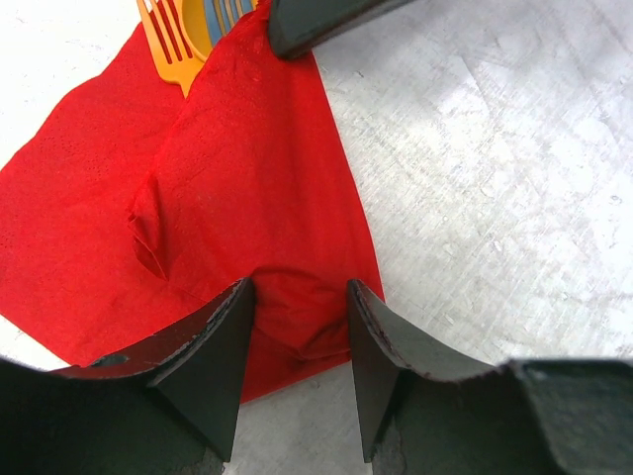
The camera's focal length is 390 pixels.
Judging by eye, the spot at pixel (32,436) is 39 millimeters from the camera.
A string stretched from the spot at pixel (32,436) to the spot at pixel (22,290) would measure 142 millimeters.
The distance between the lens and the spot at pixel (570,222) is 174 millimeters.
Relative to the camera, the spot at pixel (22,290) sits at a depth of 151 millimeters.
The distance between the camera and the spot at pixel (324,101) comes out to 176 millimeters.
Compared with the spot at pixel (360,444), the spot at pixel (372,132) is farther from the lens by 30 millimeters.
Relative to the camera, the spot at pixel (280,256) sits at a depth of 152 millimeters.
